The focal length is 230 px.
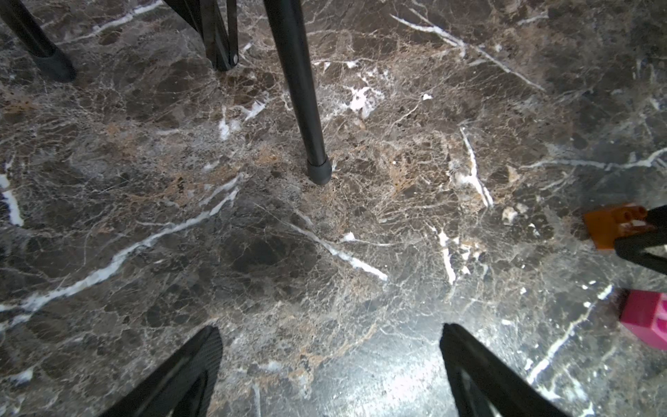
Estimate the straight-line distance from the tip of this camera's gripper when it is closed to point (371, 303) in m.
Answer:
0.09

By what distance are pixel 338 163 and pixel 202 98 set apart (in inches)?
4.80

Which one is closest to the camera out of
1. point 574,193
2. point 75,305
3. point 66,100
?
point 75,305

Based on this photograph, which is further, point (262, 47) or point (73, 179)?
point (262, 47)

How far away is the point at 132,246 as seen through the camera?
6.47 inches

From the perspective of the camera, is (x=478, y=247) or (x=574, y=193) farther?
(x=574, y=193)

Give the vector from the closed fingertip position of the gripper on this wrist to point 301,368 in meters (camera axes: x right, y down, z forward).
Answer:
(-0.018, 0.058, 0.068)

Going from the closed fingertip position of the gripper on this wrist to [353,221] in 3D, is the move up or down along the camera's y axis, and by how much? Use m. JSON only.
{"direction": "up", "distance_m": 0.036}

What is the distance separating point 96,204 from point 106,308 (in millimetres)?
68

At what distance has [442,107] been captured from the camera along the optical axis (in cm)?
21.7

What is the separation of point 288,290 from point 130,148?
156 mm

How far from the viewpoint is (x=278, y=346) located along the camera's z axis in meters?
0.16

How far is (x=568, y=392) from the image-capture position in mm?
182

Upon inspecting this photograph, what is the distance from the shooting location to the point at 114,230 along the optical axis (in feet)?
0.54

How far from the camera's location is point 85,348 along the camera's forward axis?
5.90 inches

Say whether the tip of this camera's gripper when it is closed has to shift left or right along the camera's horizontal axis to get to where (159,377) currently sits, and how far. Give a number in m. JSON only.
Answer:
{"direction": "left", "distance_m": 0.049}

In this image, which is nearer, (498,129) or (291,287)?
(291,287)

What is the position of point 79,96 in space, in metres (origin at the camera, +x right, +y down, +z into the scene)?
(-0.192, -0.077, 0.180)

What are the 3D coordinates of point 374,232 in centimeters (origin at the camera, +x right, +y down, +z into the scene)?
(3.7, 2.3, 18.7)

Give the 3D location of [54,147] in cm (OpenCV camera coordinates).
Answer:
(-20.1, -3.7, 17.1)

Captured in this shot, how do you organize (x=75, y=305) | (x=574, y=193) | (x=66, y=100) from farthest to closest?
(x=574, y=193) → (x=66, y=100) → (x=75, y=305)

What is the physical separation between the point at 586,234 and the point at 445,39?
0.704 feet

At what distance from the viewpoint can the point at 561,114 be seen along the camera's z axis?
0.761ft

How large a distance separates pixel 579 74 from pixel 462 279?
0.25 meters

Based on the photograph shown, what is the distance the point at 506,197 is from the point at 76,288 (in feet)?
1.10

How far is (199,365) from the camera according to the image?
0.08 metres

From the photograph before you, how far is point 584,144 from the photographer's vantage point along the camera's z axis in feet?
0.75
